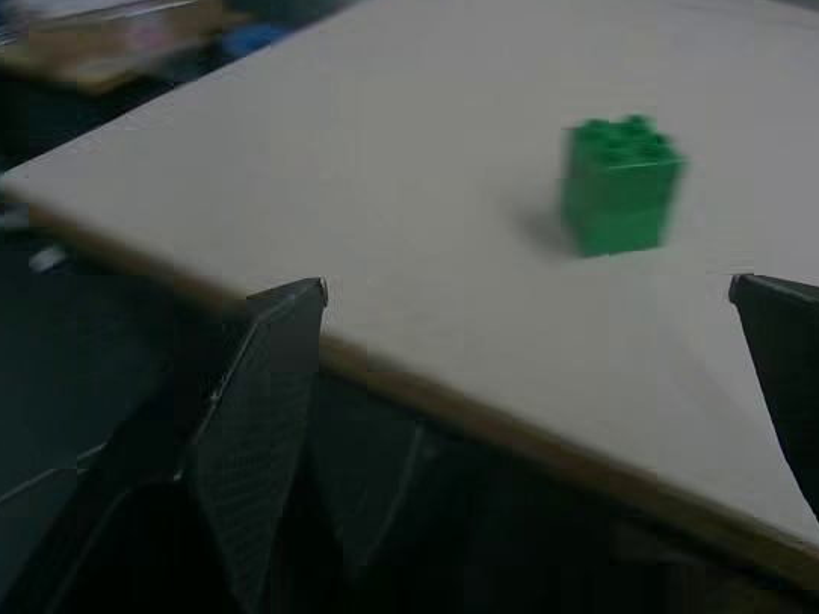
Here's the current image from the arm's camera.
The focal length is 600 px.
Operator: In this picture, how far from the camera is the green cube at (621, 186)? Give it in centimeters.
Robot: approximately 19.2 centimeters
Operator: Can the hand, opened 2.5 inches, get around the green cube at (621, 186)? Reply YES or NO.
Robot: YES
